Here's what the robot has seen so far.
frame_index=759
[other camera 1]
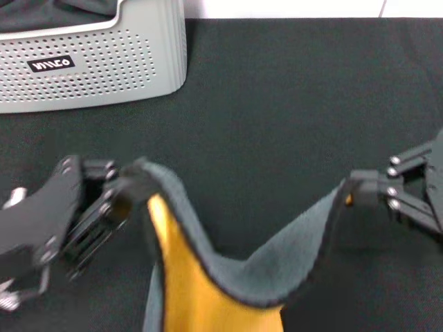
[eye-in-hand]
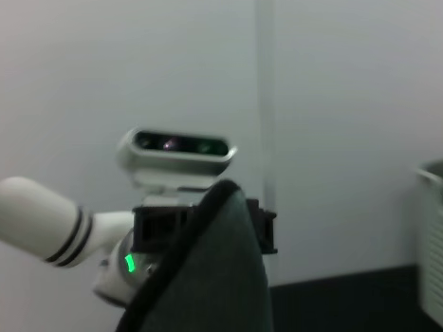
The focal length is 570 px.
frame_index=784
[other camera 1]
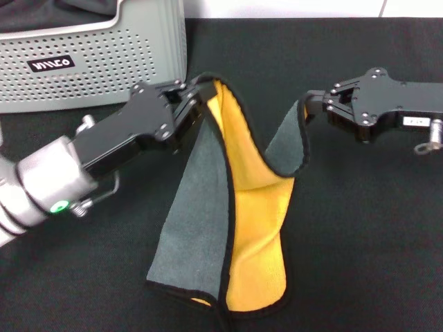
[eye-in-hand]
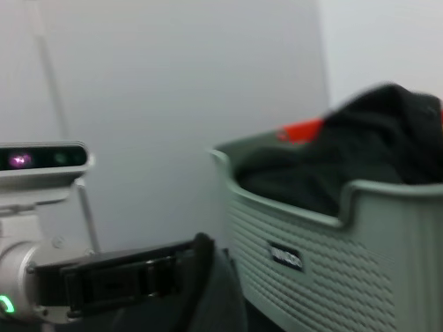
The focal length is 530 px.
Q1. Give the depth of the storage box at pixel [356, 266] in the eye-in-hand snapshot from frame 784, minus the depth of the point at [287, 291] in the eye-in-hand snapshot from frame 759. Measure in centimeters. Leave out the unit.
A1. -35.1

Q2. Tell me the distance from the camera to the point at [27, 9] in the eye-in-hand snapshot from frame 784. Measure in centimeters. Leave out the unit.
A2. 66.4

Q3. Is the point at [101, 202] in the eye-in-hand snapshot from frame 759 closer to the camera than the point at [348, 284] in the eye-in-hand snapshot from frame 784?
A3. no

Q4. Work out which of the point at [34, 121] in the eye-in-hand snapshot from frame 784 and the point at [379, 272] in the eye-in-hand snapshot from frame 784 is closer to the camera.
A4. point at [379, 272] in the eye-in-hand snapshot from frame 784

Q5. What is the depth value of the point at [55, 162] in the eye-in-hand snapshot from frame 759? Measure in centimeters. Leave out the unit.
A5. 74.6

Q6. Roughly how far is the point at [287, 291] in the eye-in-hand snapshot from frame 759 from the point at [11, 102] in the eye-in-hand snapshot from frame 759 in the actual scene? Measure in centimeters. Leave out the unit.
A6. 42.4

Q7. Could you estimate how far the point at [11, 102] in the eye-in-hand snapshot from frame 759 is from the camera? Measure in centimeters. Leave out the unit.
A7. 71.4

